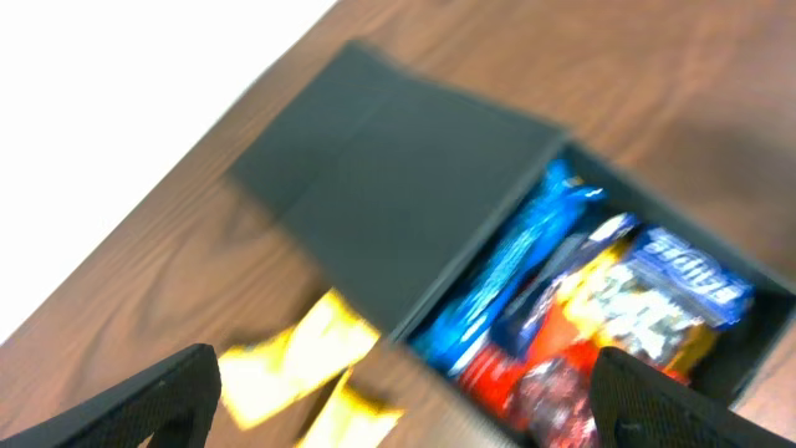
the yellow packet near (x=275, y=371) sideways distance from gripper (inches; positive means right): -4.0
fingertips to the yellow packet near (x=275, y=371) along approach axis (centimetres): 17.3
